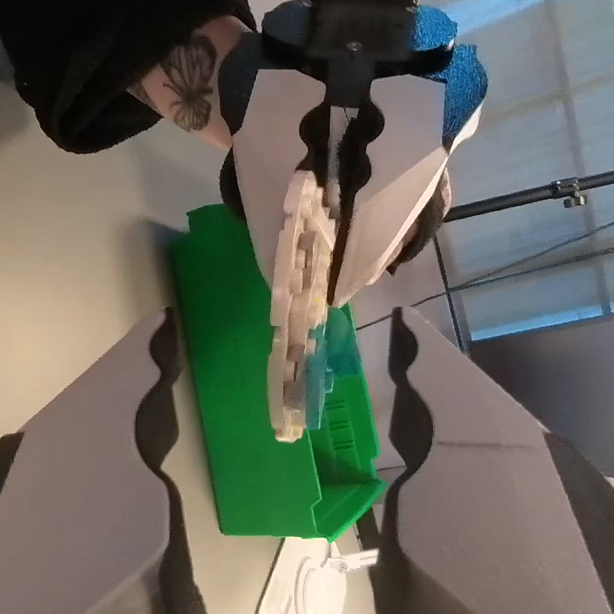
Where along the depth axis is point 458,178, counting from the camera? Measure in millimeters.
2863 millimetres
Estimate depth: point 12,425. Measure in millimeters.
300 millimetres
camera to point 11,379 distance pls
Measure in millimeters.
309 millimetres
